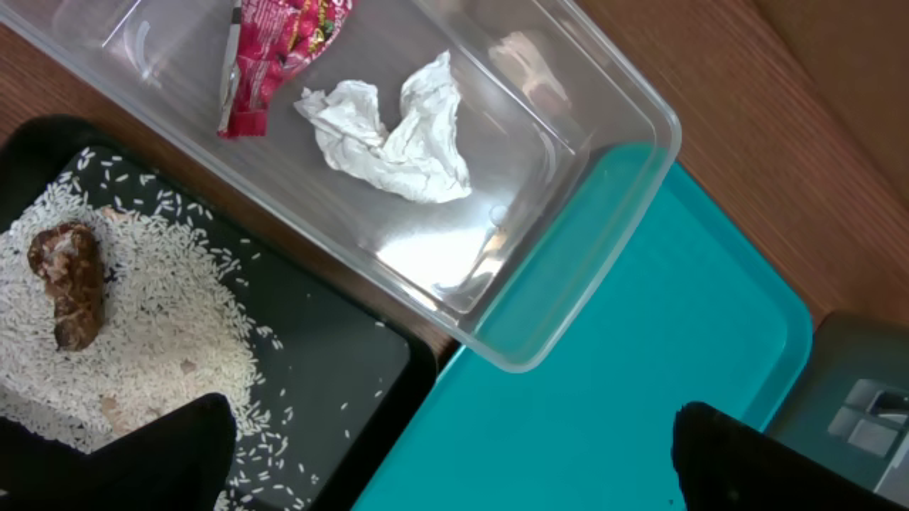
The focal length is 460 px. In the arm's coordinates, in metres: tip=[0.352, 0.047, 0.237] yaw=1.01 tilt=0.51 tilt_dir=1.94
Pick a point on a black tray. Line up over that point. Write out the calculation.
Black tray: pixel (348, 356)
Spot straight below the gripper: (346, 285)
Offset right in the picture: about 0.001 m
Offset up in the picture: about -0.051 m
Picture right, in the arm's axes = (cos(yaw), sin(yaw)) = (cos(1.01), sin(1.01)) = (0.532, 0.847)
Picture up, in the arm's axes = (-sin(yaw), cos(yaw)) = (-0.847, 0.532)
Move = offset right * picture right + offset up * picture up = 0.001 * (0.532, 0.847) + (-0.051) * (-0.847, 0.532) = (0.044, -0.026) m
Target = tip + move = (0.352, 0.047) + (0.044, -0.026) = (0.396, 0.021) m
Length of the move = sqrt(0.044^2 + (-0.026)^2) = 0.051 m
Lined up before the move (within 0.02 m)? 0.051 >= 0.02, so no
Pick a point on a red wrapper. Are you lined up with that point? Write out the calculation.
Red wrapper: pixel (289, 27)
Spot straight below the gripper: (346, 285)
Offset right in the picture: about -0.037 m
Offset up in the picture: about 0.161 m
Picture right, in the arm's axes = (cos(yaw), sin(yaw)) = (cos(1.01), sin(1.01)) = (0.532, 0.847)
Picture up, in the arm's axes = (-sin(yaw), cos(yaw)) = (-0.847, 0.532)
Move = offset right * picture right + offset up * picture up = -0.037 * (0.532, 0.847) + 0.161 * (-0.847, 0.532) = (-0.156, 0.054) m
Target = tip + move = (0.352, 0.047) + (-0.156, 0.054) = (0.196, 0.101) m
Length of the move = sqrt((-0.156)^2 + 0.054^2) = 0.165 m
Lined up (within 0.02 m)? 0.165 >= 0.02, so no
